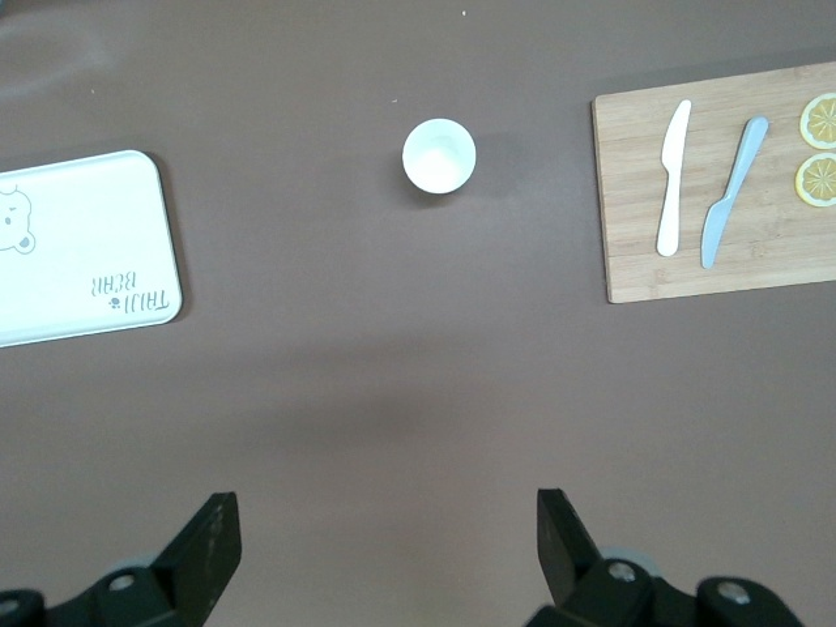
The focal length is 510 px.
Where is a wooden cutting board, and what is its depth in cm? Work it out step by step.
Location: (779, 241)
Edges: (711, 80), (733, 290)
Size in the image = √((733 − 711)² + (290 − 80)²) = 211 px
Real size ≈ 23.7 cm
Distance = focal length × real size ÷ size in the image = 510 × 23.7 ÷ 211 = 57.3 cm
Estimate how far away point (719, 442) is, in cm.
61.2
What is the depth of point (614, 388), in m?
0.62
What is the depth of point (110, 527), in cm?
69.3
